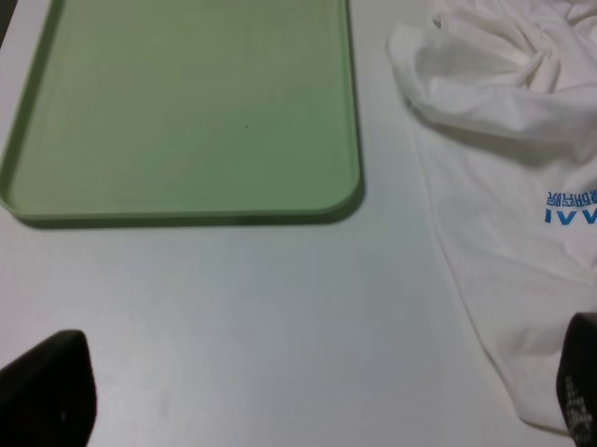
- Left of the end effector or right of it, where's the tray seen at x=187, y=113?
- Left.
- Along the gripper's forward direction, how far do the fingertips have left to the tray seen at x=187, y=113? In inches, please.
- 13.7 in.
